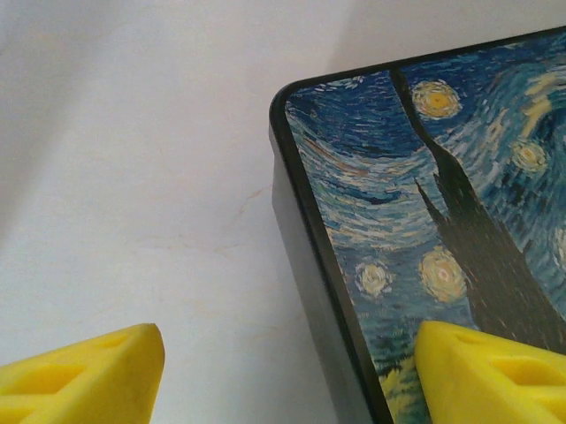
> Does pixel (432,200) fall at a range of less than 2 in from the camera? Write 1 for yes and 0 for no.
0
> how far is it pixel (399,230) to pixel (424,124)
1.6 in
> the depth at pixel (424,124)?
4.7 in
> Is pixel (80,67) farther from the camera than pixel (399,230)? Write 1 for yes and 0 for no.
1
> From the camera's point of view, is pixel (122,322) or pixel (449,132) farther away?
pixel (122,322)
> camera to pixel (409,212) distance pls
4.2 in
